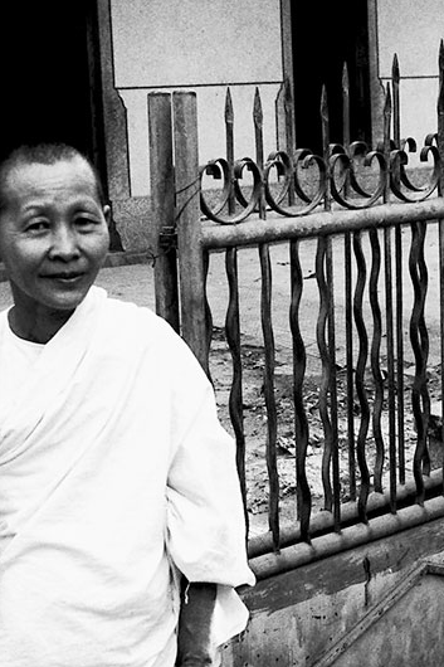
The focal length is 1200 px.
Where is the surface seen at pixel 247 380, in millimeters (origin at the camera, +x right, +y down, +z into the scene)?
(131, 247, 6269)

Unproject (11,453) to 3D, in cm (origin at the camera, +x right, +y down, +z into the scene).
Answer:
(-32, 18, 180)

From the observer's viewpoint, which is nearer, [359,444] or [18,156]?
[18,156]

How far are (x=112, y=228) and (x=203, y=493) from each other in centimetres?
945

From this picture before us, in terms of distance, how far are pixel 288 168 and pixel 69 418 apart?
0.99 m

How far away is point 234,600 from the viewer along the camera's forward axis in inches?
78.5

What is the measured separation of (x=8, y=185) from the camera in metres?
1.88

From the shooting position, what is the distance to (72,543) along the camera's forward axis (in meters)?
1.79

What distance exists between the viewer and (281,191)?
263 cm

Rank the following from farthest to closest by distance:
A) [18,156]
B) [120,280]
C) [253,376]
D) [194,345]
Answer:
[120,280], [253,376], [194,345], [18,156]

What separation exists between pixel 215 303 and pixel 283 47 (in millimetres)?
4366

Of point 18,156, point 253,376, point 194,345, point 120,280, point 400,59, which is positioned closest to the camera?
point 18,156

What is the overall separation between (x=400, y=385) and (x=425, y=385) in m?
0.21

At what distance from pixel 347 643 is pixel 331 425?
51 cm

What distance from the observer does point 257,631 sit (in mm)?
2636

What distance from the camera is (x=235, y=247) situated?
257 centimetres

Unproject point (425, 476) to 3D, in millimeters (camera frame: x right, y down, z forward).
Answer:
(529, 371, 3126)

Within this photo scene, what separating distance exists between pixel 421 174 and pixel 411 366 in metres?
7.66

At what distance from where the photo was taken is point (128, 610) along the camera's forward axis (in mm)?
1837

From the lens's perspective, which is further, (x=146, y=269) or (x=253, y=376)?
(x=146, y=269)

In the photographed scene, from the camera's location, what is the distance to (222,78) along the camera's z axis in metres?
11.7

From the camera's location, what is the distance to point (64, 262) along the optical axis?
6.08ft

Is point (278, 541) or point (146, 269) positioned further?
point (146, 269)
